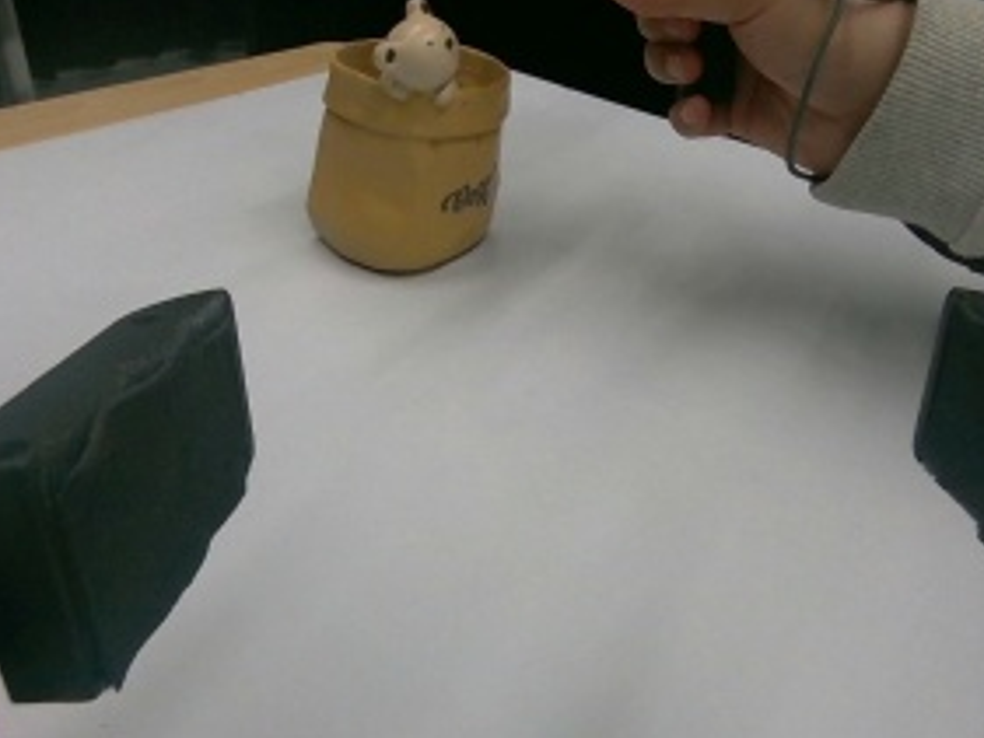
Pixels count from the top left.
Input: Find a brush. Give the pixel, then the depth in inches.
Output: Brush not found.
Input: How wide should I open the fingers to get around the figurine in inches? Number only.
Output: 1.1
